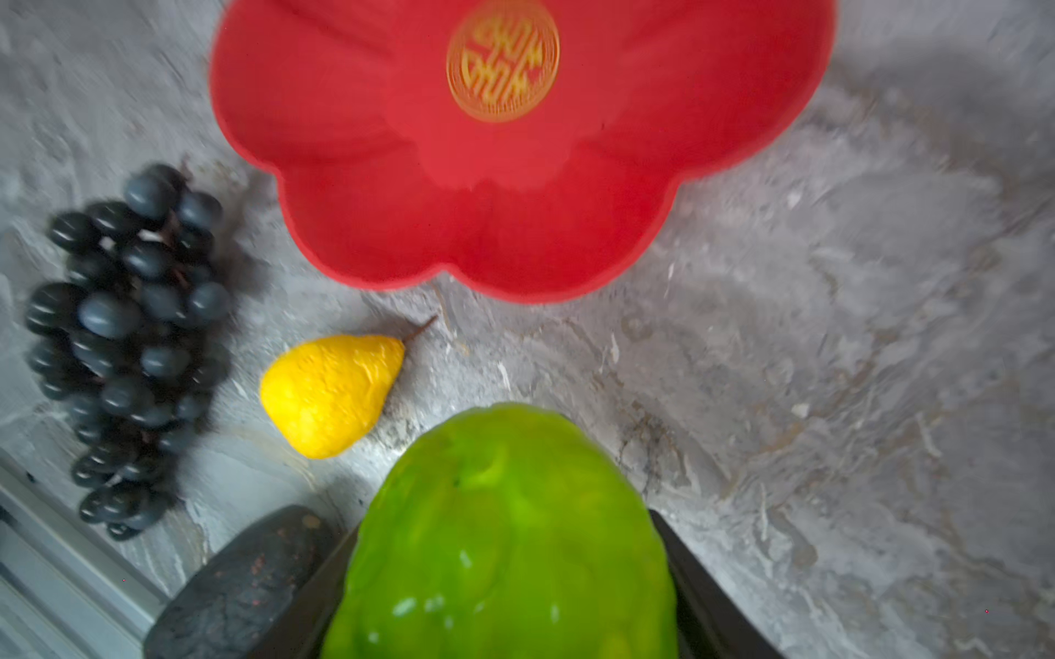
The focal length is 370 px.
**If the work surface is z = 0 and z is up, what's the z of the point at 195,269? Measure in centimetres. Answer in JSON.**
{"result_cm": 2.8}

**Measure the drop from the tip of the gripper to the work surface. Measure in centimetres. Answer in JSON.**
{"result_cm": 8.8}

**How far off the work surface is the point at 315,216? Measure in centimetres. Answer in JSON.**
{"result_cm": 4.6}

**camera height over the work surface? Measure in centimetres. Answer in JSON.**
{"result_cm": 18.3}

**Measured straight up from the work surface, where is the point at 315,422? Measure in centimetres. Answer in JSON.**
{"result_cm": 4.7}

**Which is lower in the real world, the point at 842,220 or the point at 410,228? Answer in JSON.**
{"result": "point at 842,220"}

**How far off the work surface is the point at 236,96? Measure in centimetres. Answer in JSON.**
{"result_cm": 4.6}

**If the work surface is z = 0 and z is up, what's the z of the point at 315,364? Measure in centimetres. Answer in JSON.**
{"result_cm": 4.5}

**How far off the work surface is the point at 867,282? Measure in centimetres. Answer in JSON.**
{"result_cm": 0.0}

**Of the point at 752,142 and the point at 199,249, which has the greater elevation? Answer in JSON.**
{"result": "point at 752,142"}

